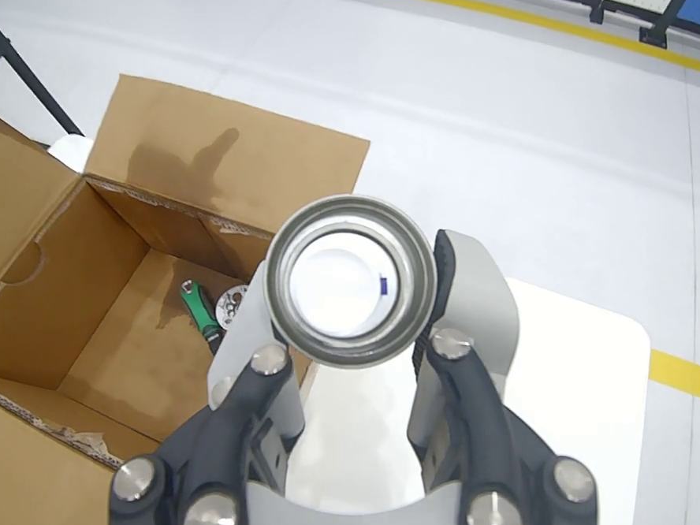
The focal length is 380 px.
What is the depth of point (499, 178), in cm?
137.9
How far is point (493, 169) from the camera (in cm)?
140.0
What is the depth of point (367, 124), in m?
1.47
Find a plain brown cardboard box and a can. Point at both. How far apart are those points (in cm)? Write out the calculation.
Plain brown cardboard box: pixel (34, 279), depth ≈ 39.5 cm
Can: pixel (349, 284), depth ≈ 9.5 cm
Difference across the image ≈ 35.6 cm
Depth difference = 39.5 - 9.5 = 30.0 cm
Distance = √(difference across the image² + depth difference²) = √(35.6² + 30.0²) = 46.6 cm
